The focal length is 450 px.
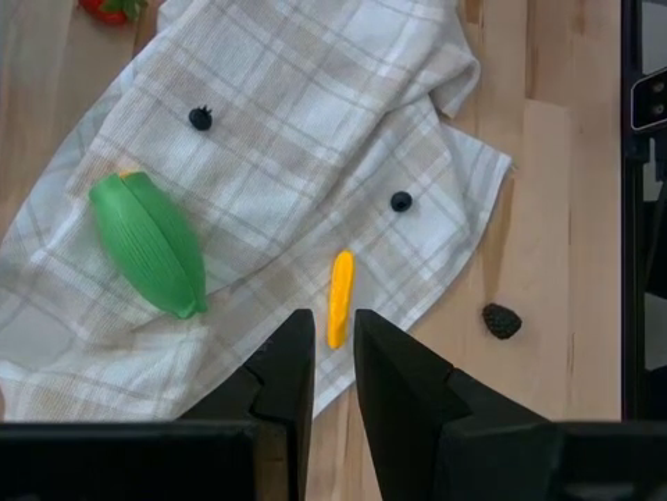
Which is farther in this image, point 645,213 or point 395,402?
point 645,213

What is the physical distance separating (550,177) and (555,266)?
7.3 cm

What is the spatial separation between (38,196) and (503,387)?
34.9cm

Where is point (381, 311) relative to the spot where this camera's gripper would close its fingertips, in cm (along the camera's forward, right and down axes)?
(21.3, 3.2, 2.3)

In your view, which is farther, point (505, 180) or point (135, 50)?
point (505, 180)

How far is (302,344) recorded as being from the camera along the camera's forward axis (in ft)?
0.275

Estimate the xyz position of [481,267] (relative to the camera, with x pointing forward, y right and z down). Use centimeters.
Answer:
(35.5, 11.3, 1.3)

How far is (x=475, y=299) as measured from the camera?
350 mm

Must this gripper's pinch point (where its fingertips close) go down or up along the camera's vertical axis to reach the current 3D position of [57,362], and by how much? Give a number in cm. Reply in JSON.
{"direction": "down", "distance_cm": 4.2}

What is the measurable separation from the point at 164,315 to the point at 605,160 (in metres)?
0.377

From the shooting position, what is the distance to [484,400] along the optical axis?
65 millimetres

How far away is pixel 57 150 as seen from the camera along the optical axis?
0.281 metres

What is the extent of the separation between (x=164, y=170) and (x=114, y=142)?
0.109 feet

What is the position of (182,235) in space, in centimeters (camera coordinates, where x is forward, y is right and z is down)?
(24.6, -8.5, -0.8)

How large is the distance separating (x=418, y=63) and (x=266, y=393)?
317mm

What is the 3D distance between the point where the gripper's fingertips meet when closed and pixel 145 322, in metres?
0.189

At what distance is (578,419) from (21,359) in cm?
39.1

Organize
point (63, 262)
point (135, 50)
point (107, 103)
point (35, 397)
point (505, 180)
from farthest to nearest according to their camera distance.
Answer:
point (505, 180)
point (135, 50)
point (107, 103)
point (63, 262)
point (35, 397)

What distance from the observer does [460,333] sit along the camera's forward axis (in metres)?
0.343

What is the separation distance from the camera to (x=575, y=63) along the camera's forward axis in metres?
0.404

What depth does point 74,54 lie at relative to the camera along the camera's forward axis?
29.2 centimetres

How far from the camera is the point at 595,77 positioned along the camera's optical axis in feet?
1.336

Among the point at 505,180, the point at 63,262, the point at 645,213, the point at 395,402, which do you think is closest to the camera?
the point at 395,402

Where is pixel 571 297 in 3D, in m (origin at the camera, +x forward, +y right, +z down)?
(0.375, 0.191, 0.038)

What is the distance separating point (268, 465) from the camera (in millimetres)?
38

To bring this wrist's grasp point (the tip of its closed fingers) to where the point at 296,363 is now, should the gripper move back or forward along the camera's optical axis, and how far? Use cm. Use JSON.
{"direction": "back", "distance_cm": 3.5}

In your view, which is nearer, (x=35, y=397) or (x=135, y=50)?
(x=35, y=397)
